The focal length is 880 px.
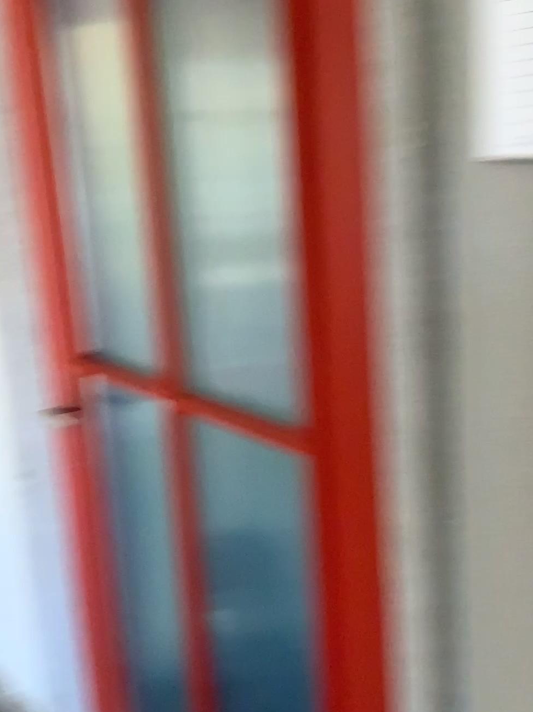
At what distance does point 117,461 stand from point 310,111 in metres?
1.28

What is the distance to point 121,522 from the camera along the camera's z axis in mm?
2287

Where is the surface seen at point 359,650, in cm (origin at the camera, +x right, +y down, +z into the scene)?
(13, 42, 127)

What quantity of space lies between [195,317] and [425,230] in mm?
1242

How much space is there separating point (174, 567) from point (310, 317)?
104 cm

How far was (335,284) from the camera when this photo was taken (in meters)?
1.15

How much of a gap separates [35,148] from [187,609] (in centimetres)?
111

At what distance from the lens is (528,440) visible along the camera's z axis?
0.89m

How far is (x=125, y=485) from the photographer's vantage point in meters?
2.23

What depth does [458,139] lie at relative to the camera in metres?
0.87

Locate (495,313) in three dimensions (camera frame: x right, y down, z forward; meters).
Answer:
(0.23, -0.04, 0.89)

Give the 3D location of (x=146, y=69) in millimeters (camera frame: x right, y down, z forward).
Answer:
(-230, -547, 1656)

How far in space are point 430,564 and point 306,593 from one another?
0.42 metres

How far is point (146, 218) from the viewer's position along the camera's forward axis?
5.44ft

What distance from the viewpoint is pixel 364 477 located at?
1.19 m

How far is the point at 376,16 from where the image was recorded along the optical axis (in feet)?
2.93

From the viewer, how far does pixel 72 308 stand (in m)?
1.86

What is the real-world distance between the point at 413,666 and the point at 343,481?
27 centimetres
